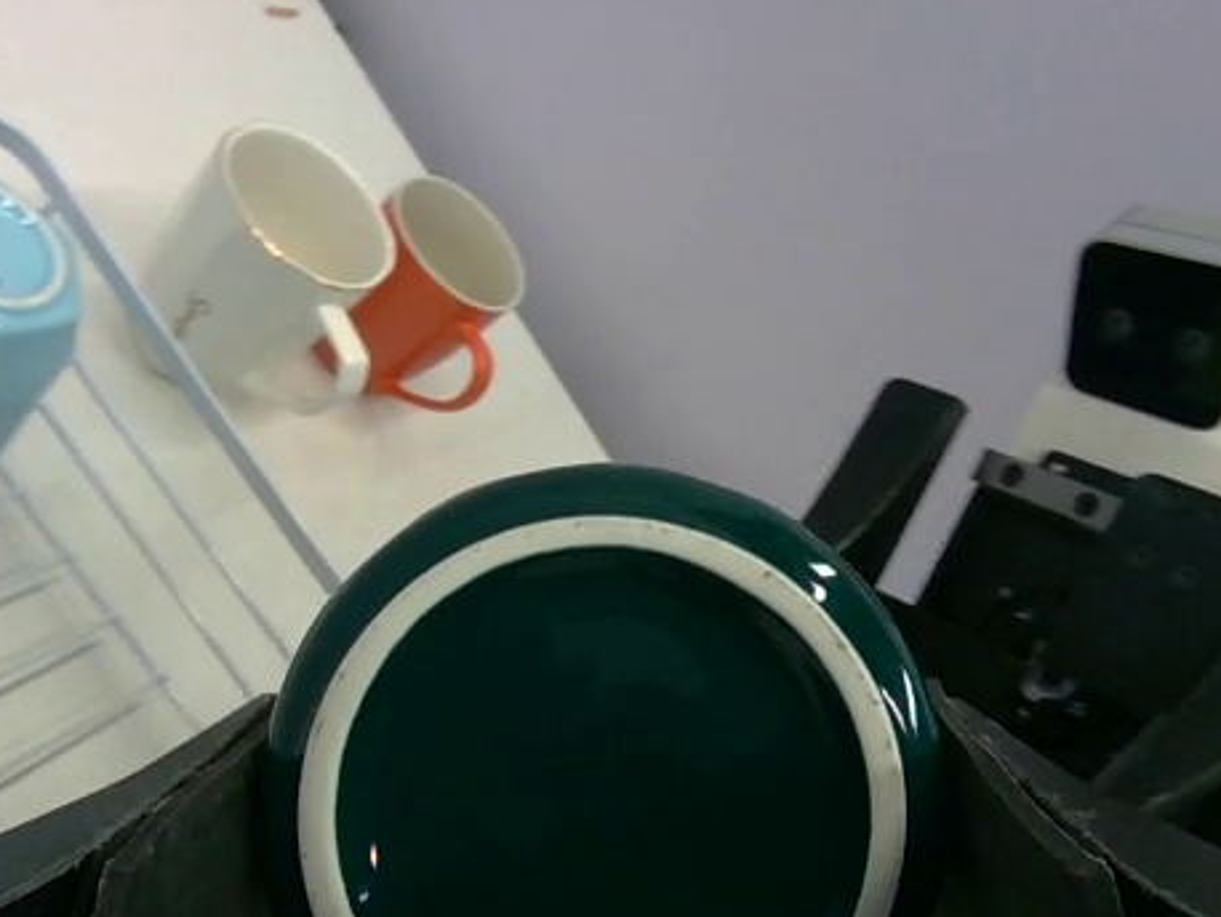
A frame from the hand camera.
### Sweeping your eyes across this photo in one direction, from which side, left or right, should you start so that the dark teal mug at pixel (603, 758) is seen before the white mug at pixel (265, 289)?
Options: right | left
right

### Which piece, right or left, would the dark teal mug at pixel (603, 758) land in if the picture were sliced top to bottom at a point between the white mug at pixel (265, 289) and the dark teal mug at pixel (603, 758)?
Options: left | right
right

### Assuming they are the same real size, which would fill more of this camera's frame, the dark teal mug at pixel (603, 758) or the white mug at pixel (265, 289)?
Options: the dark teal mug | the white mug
the dark teal mug

